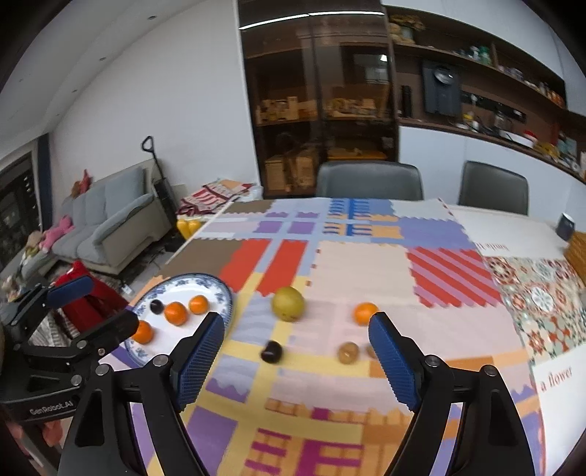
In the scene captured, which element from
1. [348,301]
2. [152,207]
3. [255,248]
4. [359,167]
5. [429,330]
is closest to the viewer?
[429,330]

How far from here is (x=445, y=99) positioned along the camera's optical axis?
0.959 m

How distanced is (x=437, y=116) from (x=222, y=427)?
1750 millimetres

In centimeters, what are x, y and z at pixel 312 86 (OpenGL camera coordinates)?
(9.2, 93.8, -102.5)

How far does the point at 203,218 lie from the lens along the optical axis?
1288 millimetres

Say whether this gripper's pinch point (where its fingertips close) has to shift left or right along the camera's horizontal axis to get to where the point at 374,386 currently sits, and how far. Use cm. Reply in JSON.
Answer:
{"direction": "right", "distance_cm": 9.1}

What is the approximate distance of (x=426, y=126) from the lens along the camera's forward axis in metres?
0.862

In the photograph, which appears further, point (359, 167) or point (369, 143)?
point (369, 143)

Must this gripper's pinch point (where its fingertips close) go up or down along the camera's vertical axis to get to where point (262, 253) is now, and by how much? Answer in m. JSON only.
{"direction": "up", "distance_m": 0.034}

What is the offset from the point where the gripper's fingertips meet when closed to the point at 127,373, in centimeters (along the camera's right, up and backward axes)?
(-6.8, -1.1, 6.8)

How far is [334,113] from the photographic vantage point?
42.48 inches

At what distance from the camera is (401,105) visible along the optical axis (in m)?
1.038

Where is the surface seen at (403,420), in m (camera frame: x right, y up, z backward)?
(0.118, -0.186, -0.178)

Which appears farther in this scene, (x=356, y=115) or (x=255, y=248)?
(x=356, y=115)

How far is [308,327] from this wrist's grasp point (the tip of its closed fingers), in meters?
0.196

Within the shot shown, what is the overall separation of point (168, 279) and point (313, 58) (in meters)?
1.273

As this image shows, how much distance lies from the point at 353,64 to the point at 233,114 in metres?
0.933

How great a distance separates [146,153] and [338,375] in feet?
7.893

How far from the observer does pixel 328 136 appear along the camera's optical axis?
1157 millimetres

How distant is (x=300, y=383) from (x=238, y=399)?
3.10 inches

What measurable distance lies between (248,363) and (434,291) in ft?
1.034

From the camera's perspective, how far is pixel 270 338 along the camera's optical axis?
0.985 ft

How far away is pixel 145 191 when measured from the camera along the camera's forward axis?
1.800 meters

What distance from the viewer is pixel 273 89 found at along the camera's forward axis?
1092 mm

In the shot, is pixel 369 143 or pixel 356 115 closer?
pixel 356 115

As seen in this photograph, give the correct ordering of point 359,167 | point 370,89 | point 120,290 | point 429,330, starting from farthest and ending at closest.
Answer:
point 120,290 → point 370,89 → point 359,167 → point 429,330

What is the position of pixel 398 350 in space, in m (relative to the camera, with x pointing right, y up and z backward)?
(0.041, -0.040, -0.079)
